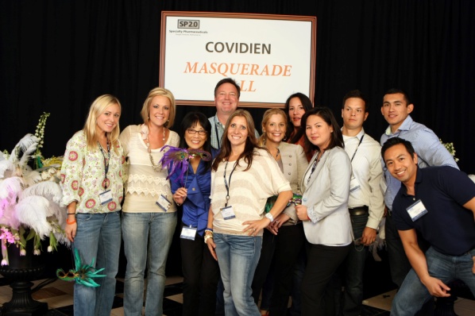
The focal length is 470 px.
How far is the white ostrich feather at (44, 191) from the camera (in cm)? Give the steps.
Opposite edges: (20, 193), (61, 196)
Real size: about 27.0 cm
Apparent size = sqrt((61 - 20)^2 + (196 - 193)^2) = 41 px
Distance = focal length * real size / apparent size = 470 * 27.0 / 41 = 309.5 cm
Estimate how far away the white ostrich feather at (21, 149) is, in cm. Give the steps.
Opposite edges: (34, 135), (15, 162)
Real size: about 23.8 cm
Apparent size = sqrt((34 - 15)^2 + (162 - 135)^2) = 33 px
Distance = focal length * real size / apparent size = 470 * 23.8 / 33 = 339.0 cm
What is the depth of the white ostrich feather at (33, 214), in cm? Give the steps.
Opposite edges: (41, 196), (41, 238)
Real size: about 27.3 cm
Apparent size = 238 - 196 = 42 px
Distance = focal length * real size / apparent size = 470 * 27.3 / 42 = 305.5 cm
